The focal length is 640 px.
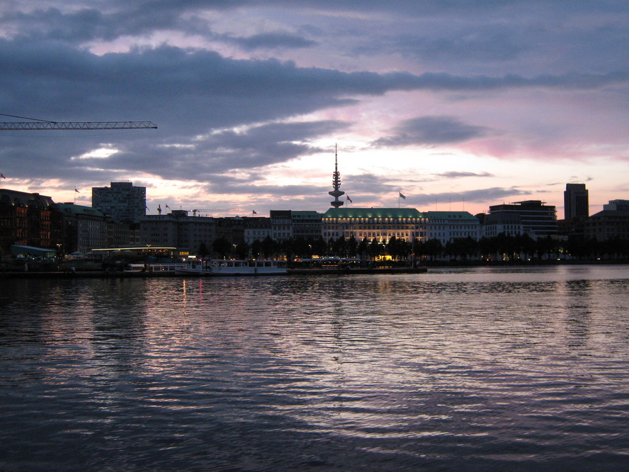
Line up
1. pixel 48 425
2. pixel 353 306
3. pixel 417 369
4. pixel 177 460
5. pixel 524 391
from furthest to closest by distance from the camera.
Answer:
pixel 353 306
pixel 417 369
pixel 524 391
pixel 48 425
pixel 177 460

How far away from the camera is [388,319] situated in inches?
1694

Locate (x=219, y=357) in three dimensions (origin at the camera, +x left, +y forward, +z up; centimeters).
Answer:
(401, 2689, -509)

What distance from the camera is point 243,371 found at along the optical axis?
23.4 metres

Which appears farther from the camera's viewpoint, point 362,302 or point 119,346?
point 362,302

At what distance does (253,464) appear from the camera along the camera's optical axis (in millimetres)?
13664

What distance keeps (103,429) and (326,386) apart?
287 inches

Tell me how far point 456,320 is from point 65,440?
30.3 m

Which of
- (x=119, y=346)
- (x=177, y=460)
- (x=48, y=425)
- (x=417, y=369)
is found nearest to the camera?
(x=177, y=460)

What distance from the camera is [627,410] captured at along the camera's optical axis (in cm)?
1775

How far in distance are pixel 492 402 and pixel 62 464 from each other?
11.7 meters

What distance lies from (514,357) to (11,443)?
1915 cm

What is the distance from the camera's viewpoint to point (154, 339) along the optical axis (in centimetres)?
3341

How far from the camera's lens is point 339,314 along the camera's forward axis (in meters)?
47.3

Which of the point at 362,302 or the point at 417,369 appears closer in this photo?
the point at 417,369

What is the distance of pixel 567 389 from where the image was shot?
2033cm

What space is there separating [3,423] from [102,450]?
399cm

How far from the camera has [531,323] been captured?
40.2m

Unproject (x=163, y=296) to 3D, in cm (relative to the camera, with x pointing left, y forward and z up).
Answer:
(1787, 7556, -710)

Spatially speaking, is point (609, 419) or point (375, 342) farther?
point (375, 342)

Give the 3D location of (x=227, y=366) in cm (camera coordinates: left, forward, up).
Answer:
(335, 2456, -501)

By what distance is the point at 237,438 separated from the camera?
15484 mm

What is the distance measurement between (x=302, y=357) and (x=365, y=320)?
16677 mm
